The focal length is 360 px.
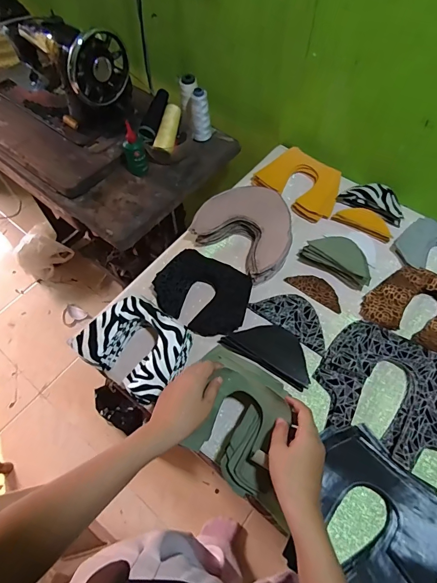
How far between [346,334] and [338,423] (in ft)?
0.456

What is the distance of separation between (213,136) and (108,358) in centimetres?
56.5

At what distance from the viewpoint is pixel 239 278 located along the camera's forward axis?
642 mm

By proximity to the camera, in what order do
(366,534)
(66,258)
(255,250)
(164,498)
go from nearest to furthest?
(366,534) < (255,250) < (164,498) < (66,258)

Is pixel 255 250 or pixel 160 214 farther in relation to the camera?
pixel 160 214

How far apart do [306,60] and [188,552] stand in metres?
0.825

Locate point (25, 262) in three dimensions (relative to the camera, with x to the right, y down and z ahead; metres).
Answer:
(-0.748, -0.111, 1.397)

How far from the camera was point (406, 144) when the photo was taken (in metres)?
0.631

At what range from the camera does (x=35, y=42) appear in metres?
0.773

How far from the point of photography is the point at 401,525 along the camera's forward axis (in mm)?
456

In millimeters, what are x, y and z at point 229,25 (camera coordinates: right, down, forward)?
(23, -518, 697)

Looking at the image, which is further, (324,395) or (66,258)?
(66,258)

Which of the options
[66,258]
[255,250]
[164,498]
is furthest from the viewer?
[66,258]

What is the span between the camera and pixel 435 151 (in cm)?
61.0

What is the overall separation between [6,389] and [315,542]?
1254 mm

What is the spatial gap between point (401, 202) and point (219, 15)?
1.672 feet

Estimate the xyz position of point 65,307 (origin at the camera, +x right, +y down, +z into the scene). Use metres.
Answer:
(-0.603, 0.064, 1.426)

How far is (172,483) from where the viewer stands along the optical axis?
44.75 inches

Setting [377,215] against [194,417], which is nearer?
[194,417]

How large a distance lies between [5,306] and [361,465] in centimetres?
143.0

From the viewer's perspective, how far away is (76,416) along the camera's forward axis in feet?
4.103

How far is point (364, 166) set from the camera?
0.714 metres

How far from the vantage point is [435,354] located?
21.56 inches
